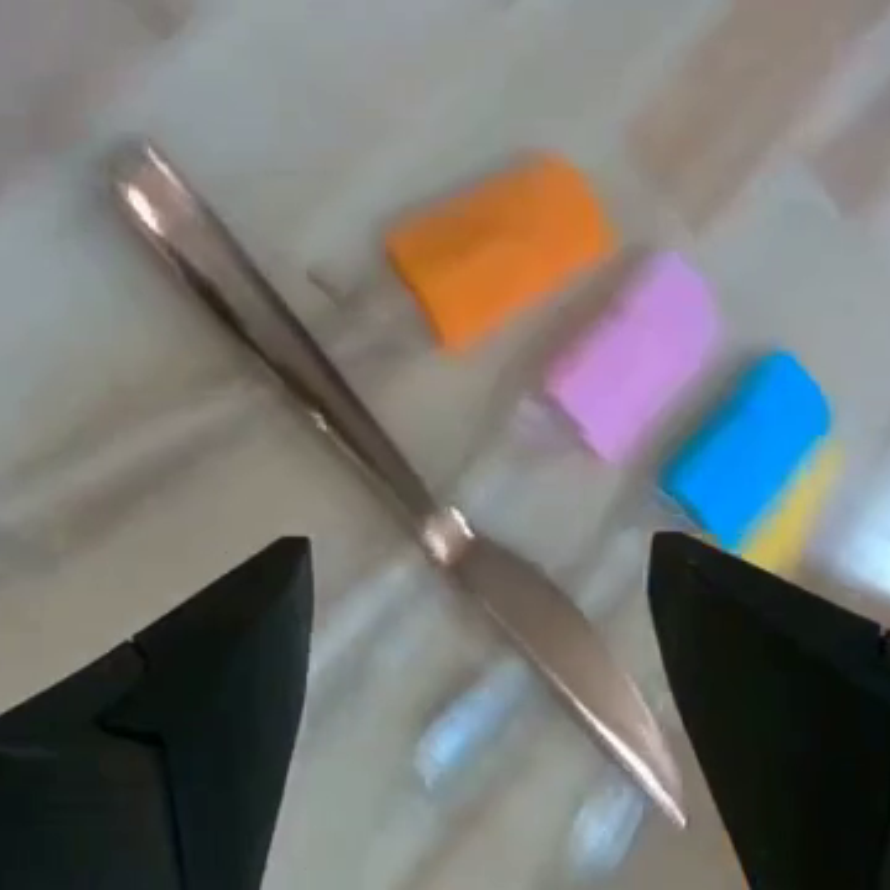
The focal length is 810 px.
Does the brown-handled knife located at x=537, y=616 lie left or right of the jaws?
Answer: right
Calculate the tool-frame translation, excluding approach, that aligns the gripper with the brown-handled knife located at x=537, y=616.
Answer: 2.1 cm right; 6.6 cm down
